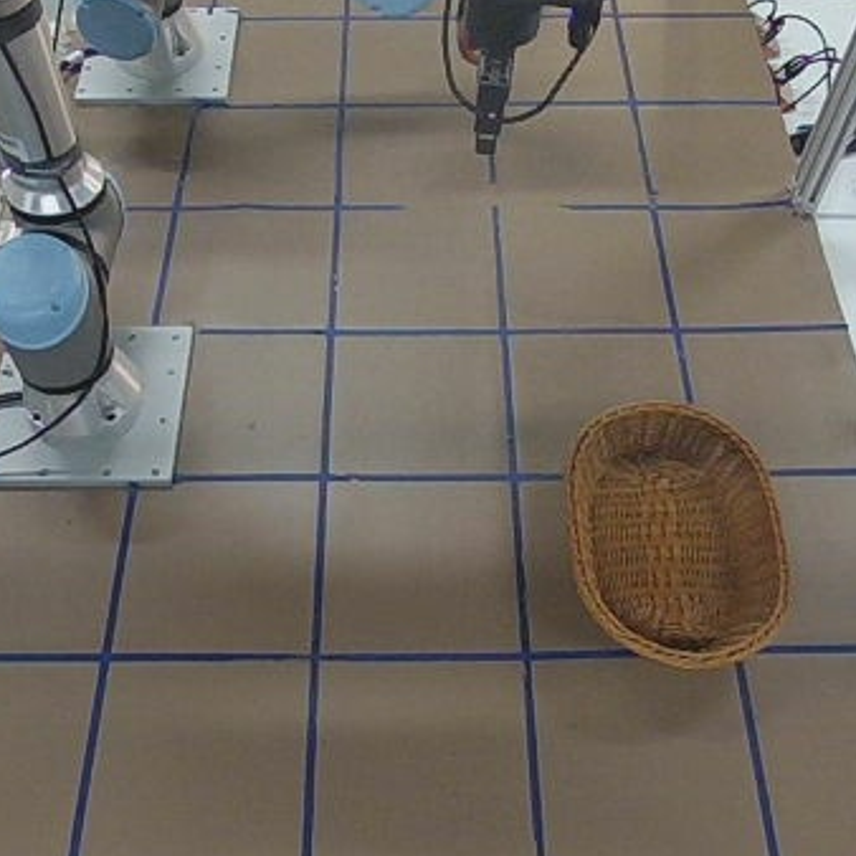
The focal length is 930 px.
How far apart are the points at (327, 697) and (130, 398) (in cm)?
47.2
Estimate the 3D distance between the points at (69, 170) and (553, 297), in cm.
66.1
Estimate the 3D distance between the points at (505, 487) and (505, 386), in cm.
16.3
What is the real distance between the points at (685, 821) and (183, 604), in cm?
61.1
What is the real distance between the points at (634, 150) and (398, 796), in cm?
108.3
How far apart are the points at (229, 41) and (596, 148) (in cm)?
67.0
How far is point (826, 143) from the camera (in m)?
1.299
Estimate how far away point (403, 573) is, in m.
1.117
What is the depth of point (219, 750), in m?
1.015
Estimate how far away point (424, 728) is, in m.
1.027
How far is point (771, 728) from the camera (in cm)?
102.1
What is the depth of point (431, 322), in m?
1.308
